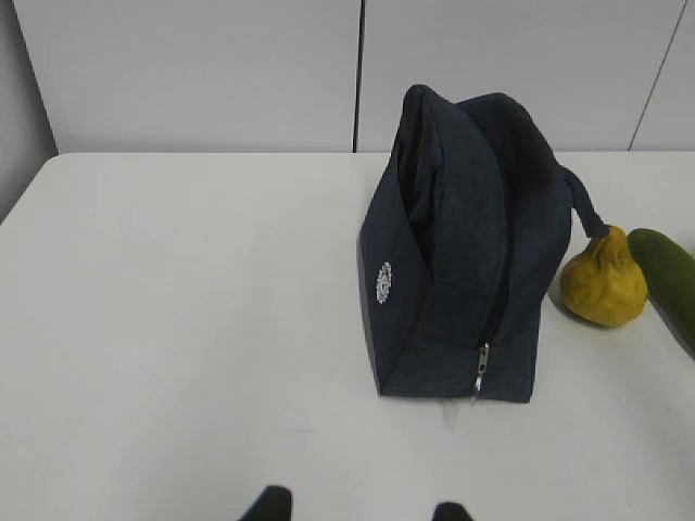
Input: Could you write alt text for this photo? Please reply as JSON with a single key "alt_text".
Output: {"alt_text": "A dark navy fabric bag with a zipper stands on a white table beside a yellow pear-shaped object and a long green object."}
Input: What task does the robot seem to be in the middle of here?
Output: It isn't clear, but the empty gripper facing a bag and produce-like items suggests it may be about to pick something up, perhaps to pack or unpack the bag.
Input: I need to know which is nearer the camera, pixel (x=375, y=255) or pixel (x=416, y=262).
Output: pixel (x=416, y=262)
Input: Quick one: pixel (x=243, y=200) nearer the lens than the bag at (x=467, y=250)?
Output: no
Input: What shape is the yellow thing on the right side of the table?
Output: It is rounded and bulbous at the bottom and narrows toward the top, like a pear.
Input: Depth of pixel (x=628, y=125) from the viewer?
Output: 25.4 inches
